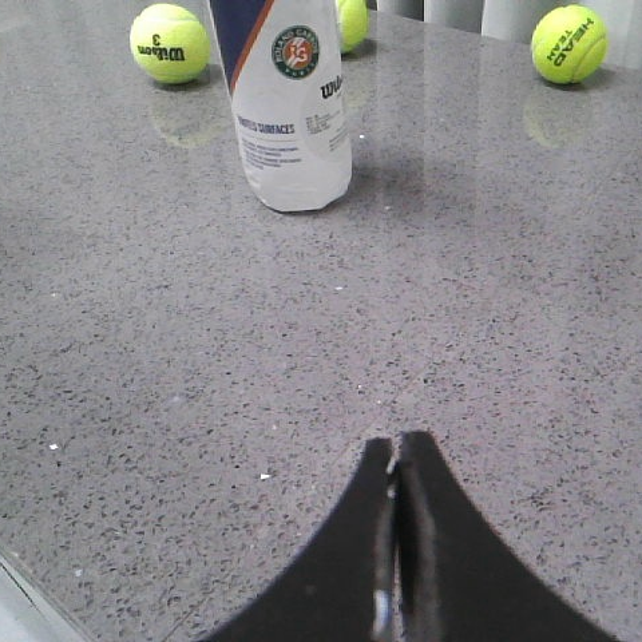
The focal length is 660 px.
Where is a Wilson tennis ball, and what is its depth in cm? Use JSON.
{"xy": [570, 39], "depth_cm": 57.1}
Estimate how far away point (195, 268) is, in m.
0.41
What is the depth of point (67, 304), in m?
0.38
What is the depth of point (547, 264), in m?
0.41
